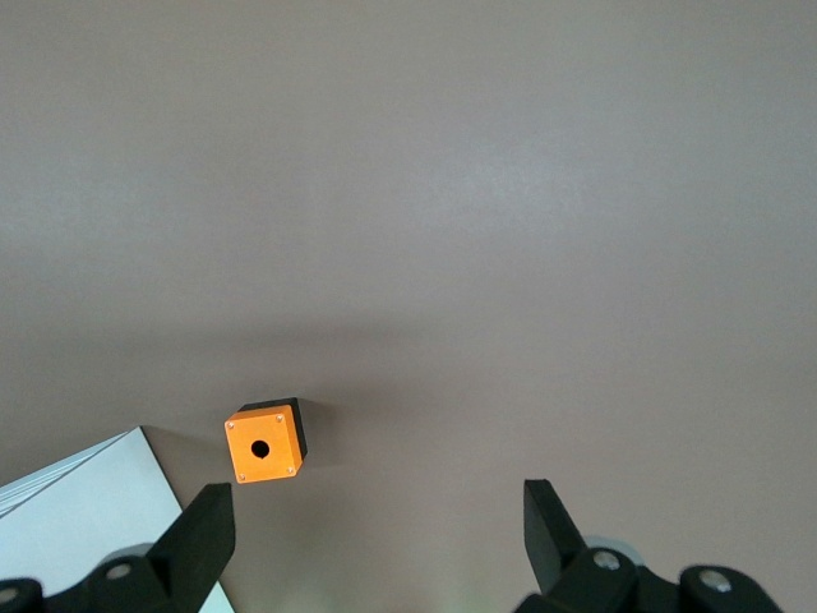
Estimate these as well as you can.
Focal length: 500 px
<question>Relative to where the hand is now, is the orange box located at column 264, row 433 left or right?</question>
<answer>Left.</answer>
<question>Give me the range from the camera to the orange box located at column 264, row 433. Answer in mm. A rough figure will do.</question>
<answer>571 millimetres.</answer>
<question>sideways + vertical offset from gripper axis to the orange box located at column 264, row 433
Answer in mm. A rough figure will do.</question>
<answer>Left by 155 millimetres, then down by 132 millimetres.</answer>
